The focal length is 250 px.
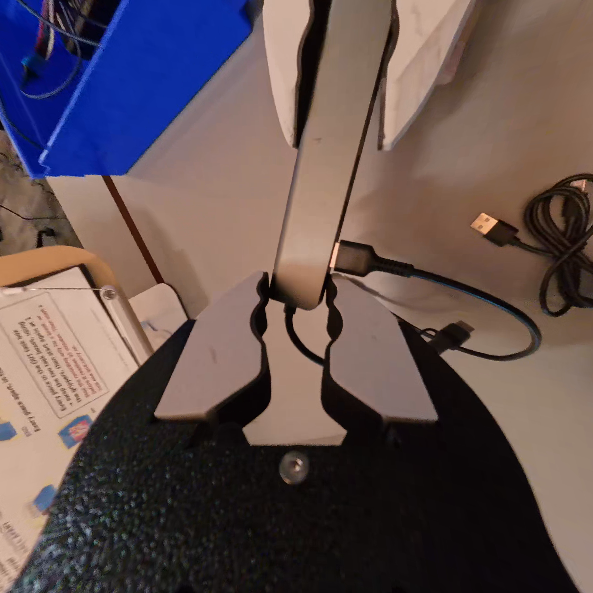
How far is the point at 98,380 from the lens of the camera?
0.273 metres

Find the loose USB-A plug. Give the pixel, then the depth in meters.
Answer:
(487,224), 0.190 meters

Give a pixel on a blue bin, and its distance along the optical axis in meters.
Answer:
(128, 80), 0.220 meters

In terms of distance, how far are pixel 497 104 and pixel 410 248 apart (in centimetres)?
10.9

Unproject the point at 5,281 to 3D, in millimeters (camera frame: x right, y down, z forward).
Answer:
(-299, -16, 256)

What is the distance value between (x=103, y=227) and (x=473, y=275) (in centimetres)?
53.9

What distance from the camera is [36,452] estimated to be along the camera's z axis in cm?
24.4

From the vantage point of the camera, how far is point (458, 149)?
0.188 m

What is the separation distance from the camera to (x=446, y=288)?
21.8 centimetres

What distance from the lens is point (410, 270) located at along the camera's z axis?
0.122 meters

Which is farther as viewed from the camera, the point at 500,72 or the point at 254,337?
the point at 500,72

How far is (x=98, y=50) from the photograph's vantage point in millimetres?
186

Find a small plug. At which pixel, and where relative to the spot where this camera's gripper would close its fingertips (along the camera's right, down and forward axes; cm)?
[455, 332], offset (11.7, 3.7, 3.8)

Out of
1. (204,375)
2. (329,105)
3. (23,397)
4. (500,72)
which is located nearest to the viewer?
(204,375)

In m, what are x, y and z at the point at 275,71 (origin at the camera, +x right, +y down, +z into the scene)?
(-0.009, -0.097, 0.107)

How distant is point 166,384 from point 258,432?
38.0 cm

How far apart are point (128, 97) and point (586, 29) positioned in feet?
1.129

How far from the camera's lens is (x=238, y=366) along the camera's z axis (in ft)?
0.245

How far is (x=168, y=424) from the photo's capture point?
6.0 cm

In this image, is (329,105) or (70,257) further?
(70,257)

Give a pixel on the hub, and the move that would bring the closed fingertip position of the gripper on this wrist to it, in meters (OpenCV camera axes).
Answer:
(321, 192), offset (0.011, -0.036, -0.032)
